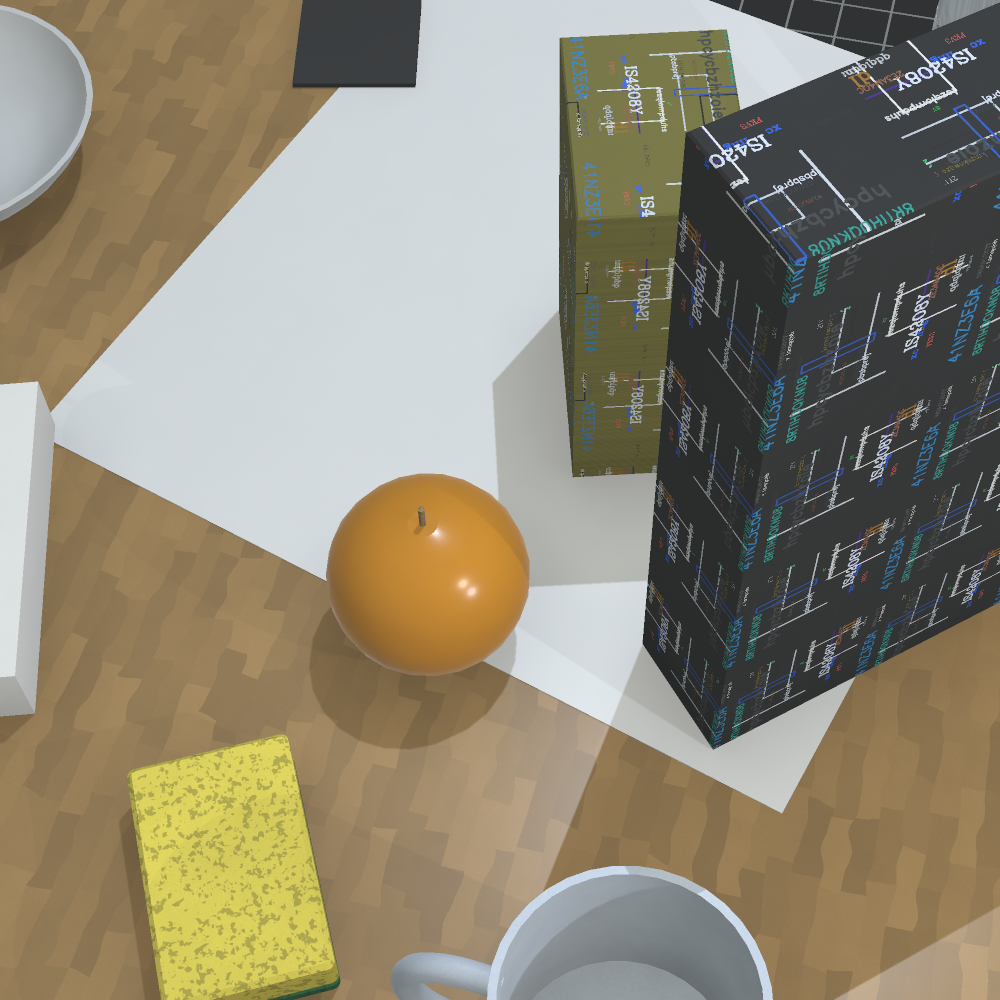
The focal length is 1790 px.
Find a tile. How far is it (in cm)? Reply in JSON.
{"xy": [357, 44], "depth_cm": 93.1}
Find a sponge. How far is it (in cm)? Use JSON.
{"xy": [231, 876], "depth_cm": 65.8}
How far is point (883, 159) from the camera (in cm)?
48.4
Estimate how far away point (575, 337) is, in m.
0.70
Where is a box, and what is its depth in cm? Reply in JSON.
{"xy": [625, 227], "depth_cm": 64.8}
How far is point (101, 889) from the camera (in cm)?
68.2
